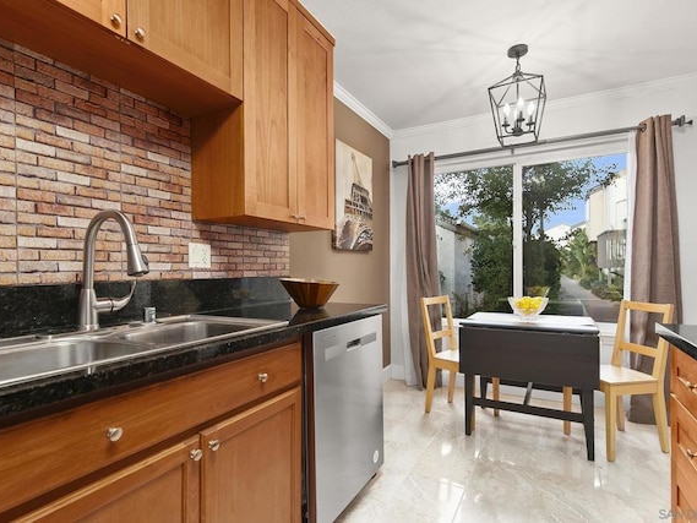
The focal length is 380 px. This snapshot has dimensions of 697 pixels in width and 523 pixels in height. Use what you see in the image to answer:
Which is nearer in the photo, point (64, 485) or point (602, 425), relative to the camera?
point (64, 485)

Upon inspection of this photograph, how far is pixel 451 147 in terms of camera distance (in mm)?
3635

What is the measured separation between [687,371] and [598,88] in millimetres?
2675

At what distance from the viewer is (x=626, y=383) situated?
86.8 inches

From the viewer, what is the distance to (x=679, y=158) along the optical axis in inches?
108

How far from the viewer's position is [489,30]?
2.22 meters

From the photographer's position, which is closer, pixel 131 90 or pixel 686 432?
pixel 686 432

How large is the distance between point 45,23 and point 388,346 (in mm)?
3355

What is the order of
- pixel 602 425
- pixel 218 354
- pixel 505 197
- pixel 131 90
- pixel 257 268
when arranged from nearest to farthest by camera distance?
pixel 218 354
pixel 131 90
pixel 257 268
pixel 602 425
pixel 505 197

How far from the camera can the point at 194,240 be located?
6.02 feet

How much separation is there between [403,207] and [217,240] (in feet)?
7.53

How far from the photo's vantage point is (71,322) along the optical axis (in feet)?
4.45

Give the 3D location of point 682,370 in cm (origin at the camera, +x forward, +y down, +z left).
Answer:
(117, 35, -107)

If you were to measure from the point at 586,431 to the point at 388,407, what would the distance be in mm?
1411

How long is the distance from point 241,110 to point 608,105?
116 inches

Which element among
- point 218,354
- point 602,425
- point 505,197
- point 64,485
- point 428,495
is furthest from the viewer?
point 505,197

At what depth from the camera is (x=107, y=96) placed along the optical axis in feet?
4.92

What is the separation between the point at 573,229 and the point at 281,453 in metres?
3.03

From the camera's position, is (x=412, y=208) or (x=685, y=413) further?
(x=412, y=208)

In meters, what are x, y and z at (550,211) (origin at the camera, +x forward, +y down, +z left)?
(3.32, -0.45, -1.80)

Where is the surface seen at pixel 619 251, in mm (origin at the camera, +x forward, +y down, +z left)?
(3038, -81, -2218)

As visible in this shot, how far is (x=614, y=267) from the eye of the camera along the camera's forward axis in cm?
306

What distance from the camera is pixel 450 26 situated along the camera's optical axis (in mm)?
2194
